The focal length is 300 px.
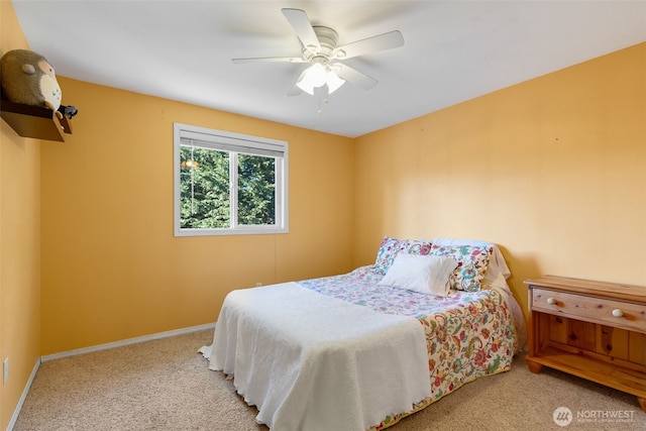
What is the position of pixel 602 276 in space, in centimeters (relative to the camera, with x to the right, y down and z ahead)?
(203, 44, 219)

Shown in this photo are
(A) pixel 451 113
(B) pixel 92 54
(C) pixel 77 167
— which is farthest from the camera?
(A) pixel 451 113

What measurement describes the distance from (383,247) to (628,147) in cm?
211

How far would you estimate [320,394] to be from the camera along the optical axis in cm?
147

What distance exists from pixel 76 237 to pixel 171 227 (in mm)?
733

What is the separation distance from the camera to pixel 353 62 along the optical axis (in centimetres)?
227

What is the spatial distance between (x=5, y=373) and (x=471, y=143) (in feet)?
12.4

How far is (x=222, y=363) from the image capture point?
231 centimetres

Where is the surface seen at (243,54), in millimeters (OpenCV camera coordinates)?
(-566, -1154, 2148)

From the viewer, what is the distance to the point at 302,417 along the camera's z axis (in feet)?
4.85

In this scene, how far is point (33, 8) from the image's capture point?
5.56 ft

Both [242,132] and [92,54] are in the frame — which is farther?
[242,132]

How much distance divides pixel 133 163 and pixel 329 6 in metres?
2.23

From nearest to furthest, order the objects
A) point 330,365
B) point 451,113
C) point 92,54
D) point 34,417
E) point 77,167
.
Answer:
point 330,365 → point 34,417 → point 92,54 → point 77,167 → point 451,113

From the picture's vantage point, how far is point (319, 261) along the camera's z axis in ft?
13.2

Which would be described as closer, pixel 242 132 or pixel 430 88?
pixel 430 88

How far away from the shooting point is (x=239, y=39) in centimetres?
197

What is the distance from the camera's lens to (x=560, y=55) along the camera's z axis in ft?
7.15

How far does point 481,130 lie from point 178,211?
309cm

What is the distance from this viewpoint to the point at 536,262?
2539 mm

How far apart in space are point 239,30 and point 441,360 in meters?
2.44

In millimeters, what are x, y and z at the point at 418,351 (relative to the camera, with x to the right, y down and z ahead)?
(557, 796, 1758)

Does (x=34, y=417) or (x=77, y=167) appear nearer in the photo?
(x=34, y=417)
